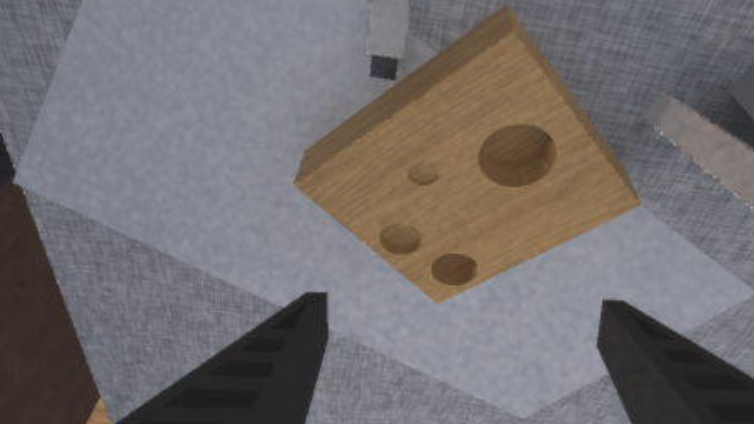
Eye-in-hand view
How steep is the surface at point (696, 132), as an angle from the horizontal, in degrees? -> 90
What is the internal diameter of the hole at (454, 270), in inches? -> 1.0
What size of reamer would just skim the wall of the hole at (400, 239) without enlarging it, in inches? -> 0.9
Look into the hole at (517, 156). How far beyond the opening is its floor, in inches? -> 0.8
